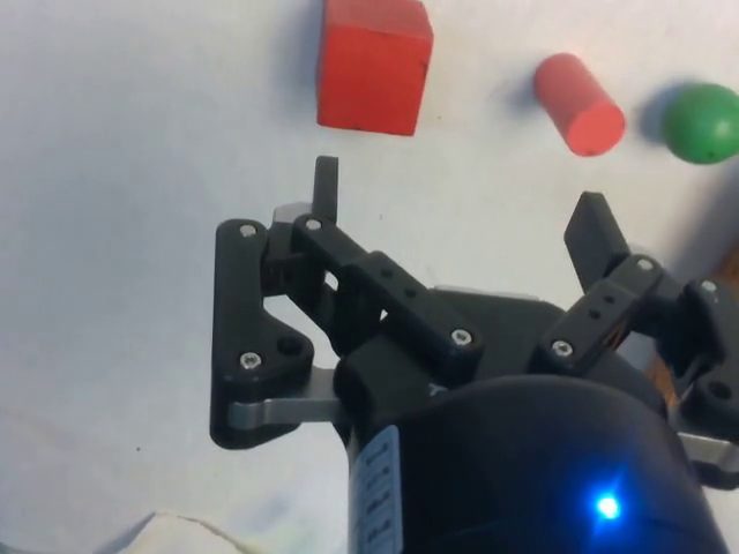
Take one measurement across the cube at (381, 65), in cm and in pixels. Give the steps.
True size: about 5.1 cm
Opposite edges: (317, 58), (427, 70)
Apparent size = sqrt((427 - 317)^2 + (70 - 58)^2) = 111 px
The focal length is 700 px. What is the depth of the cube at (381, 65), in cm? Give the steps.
Distance from the camera = focal length * true size / apparent size = 700 * 5.1 / 111 = 32.2 cm
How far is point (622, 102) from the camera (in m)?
0.40
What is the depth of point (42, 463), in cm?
56.8
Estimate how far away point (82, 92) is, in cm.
37.5
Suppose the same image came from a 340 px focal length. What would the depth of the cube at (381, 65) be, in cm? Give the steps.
Distance from the camera = focal length * true size / apparent size = 340 * 5.1 / 111 = 15.6 cm
